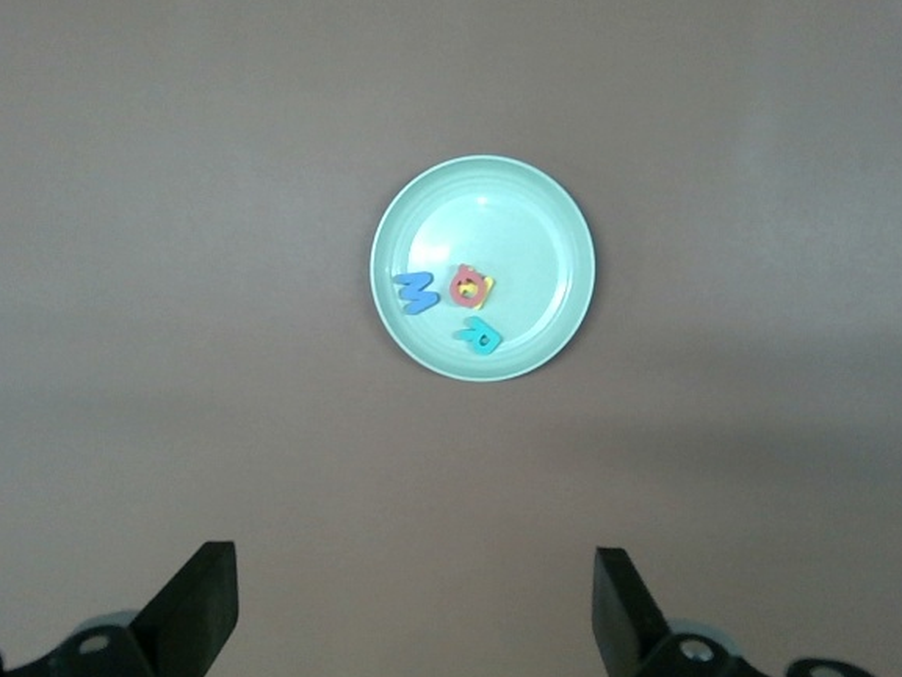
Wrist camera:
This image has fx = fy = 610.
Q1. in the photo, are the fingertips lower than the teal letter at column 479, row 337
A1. Yes.

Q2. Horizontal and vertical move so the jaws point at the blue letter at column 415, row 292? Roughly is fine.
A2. Left 1 inch, then up 3 inches.

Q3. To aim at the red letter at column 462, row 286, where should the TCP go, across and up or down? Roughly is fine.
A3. Right 1 inch, then up 3 inches.

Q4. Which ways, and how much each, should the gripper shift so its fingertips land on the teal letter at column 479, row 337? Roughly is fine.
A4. Right 1 inch, then up 1 inch, then forward 16 inches.

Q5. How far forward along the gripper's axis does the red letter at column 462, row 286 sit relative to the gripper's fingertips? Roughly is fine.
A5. About 16 inches.

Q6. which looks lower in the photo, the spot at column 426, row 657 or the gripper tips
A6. The spot at column 426, row 657 is lower in the photo.

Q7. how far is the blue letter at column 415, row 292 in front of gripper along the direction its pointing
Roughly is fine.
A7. About 16 inches.

